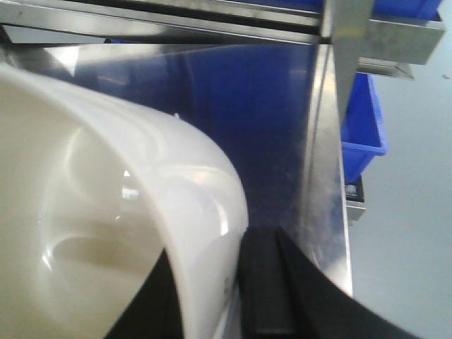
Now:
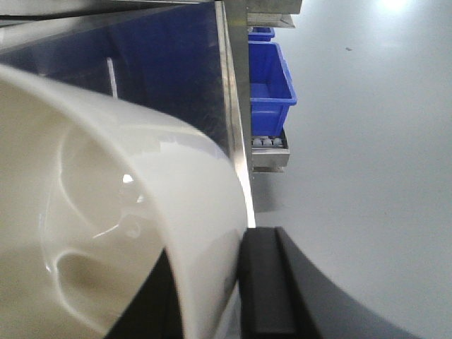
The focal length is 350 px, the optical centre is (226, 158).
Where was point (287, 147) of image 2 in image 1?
[362, 200]
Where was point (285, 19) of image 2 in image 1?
[403, 68]
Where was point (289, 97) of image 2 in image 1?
[377, 145]
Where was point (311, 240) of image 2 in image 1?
hidden
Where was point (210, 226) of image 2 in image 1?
moved
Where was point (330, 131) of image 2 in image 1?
[415, 180]
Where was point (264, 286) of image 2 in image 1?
on the gripper
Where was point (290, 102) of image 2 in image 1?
[377, 152]
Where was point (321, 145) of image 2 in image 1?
[402, 197]
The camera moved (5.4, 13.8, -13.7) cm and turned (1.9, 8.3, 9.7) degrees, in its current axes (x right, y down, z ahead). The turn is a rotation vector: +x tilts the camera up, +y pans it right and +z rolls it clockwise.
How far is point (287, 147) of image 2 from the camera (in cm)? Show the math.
Match in image 1: (362, 200)
Lens distortion: small
Without the rotation = (362, 200) rotated by (-1.9, -8.3, -9.7) degrees = (313, 191)
Disparity in y = 191 - 147 = 44 px
Pixels from centre = 191 - 158 = 33 px
Depth = (focal length * move down - pixels from centre * move ahead) / disparity = (350 * 13.8 - 33 * (-13.7)) / 44 = (4830 - (-452.1)) / 44 = 5282.1 / 44 = 120.0 cm
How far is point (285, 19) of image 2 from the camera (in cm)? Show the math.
Match in image 1: (403, 68)
Lens distortion: small
Without the rotation = (403, 68) rotated by (-1.9, -8.3, -9.7) degrees = (327, 62)
Disparity in y = 62 - 19 = 43 px
Pixels from centre = 62 - 158 = -96 px
Depth = (focal length * move down - pixels from centre * move ahead) / disparity = (350 * 13.8 - (-96) * (-13.7)) / 43 = (4830 - 1315.2) / 43 = 3514.8 / 43 = 81.7 cm
